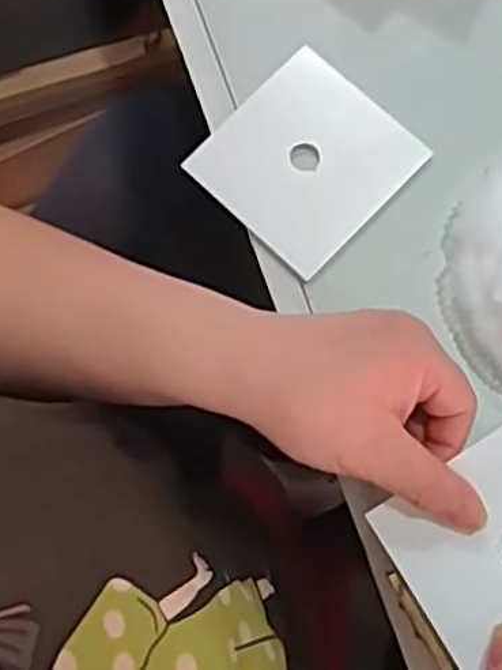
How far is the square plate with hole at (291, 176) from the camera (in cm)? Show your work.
Edges: (367, 95), (244, 225)
Real size: about 9.6 cm
Apparent size = sqrt((367 - 244)^2 + (225 - 95)^2) = 179 px
Focal length: about 820 px
Distance from the camera = focal length * real size / apparent size = 820 * 9.6 / 179 = 44.0 cm
